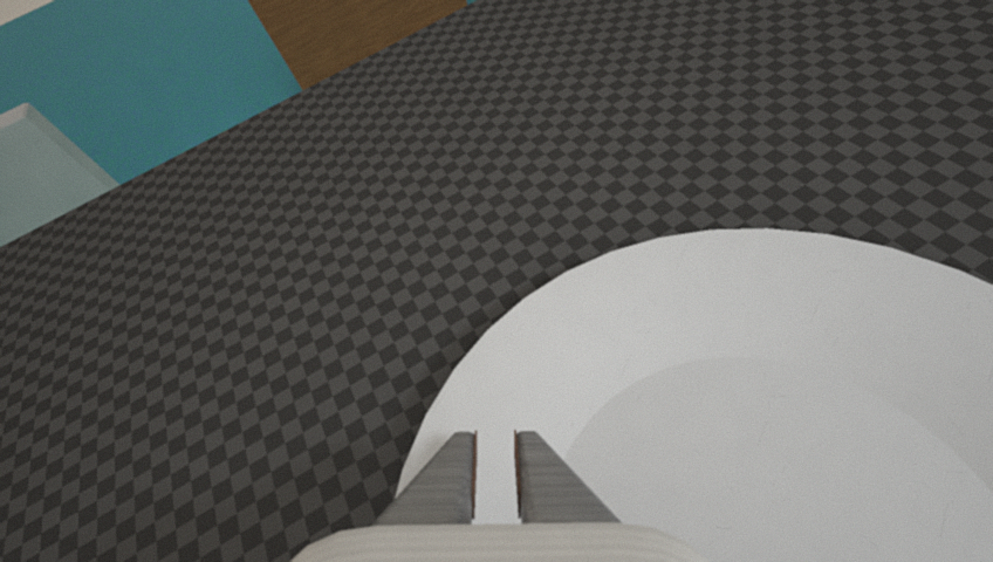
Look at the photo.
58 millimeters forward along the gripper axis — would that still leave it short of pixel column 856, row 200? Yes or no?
Yes

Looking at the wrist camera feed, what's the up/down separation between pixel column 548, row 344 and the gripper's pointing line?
Up 5 millimeters

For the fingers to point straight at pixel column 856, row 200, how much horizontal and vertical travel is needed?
Right 167 millimeters, up 59 millimeters

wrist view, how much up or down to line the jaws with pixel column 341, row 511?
Down 57 millimeters

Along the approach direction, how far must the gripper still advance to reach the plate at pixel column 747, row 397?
34 millimeters

